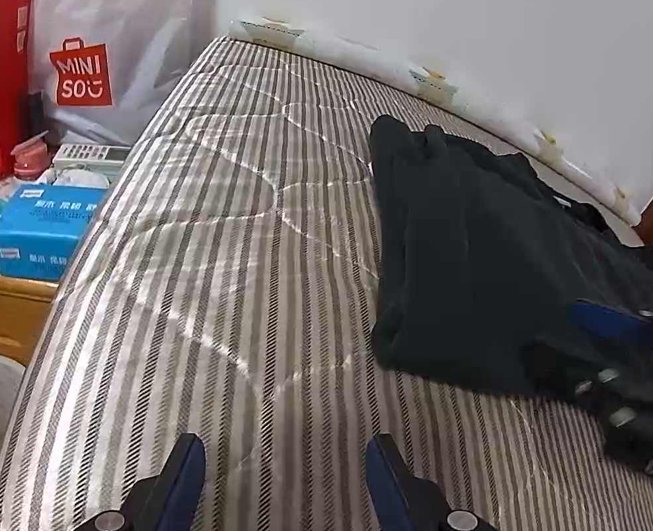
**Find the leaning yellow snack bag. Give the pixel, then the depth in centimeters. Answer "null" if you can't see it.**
null

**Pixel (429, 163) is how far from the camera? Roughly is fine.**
31 centimeters.

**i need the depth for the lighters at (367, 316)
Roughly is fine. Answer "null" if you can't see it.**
null

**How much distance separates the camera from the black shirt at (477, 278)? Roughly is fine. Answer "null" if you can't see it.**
22 centimeters.

